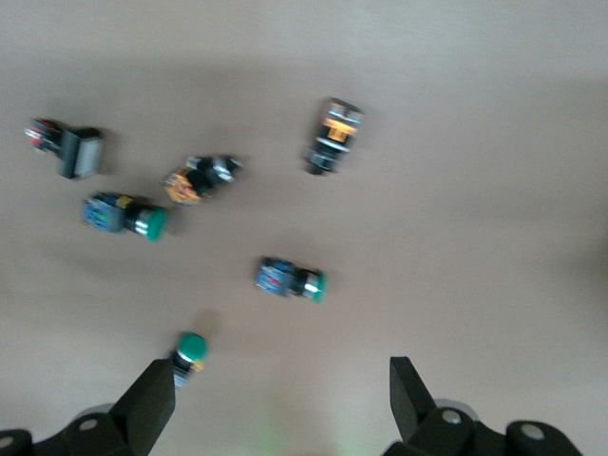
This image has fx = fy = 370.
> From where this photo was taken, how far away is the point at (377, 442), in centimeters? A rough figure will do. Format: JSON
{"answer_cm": 59}
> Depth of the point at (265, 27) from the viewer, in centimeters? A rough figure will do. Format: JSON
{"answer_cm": 34}
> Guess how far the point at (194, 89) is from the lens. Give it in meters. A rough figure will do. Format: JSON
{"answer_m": 0.36}
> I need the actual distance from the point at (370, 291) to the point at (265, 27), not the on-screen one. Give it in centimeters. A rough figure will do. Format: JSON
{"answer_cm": 32}
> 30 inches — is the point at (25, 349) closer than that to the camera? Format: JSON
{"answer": true}
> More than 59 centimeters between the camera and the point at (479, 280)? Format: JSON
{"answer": false}
